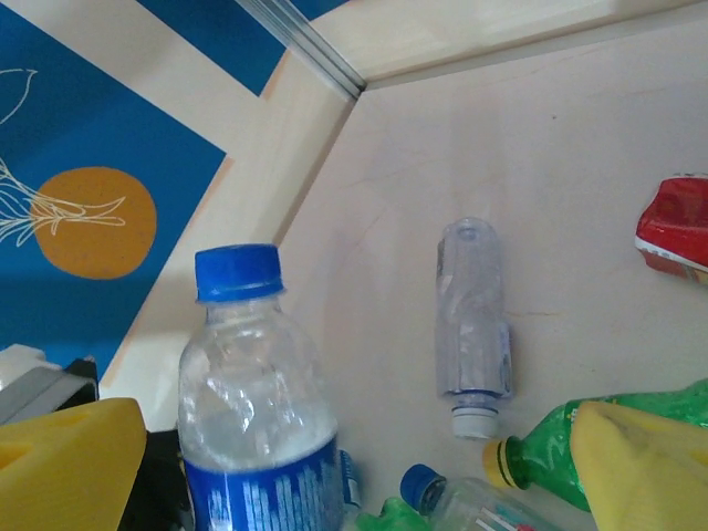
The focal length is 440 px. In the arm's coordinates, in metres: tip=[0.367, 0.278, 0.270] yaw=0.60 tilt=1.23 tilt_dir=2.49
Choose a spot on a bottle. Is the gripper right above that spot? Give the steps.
Bottle: at (257, 422)
Going straight down, the gripper lands at: (653, 525)
Offset right in the picture ≈ -0.059 m
Offset up in the picture ≈ 0.015 m
Picture right, in the arm's axes = (cos(yaw), sin(yaw)) = (cos(0.60), sin(0.60)) = (0.825, 0.565)
Picture up, in the arm's axes = (-sin(yaw), cos(yaw)) = (-0.565, 0.825)
Move = offset right × picture right + offset up × picture up = -0.059 × (0.825, 0.565) + 0.015 × (-0.565, 0.825) = (-0.057, -0.021) m
Goal = tip + move = (0.367, 0.278) + (-0.057, -0.021) = (0.310, 0.257) m
Length of the move = √((-0.057)² + (-0.021)²) = 0.061 m
Lined up (within 0.02 m)? 0.061 ≥ 0.02, so no
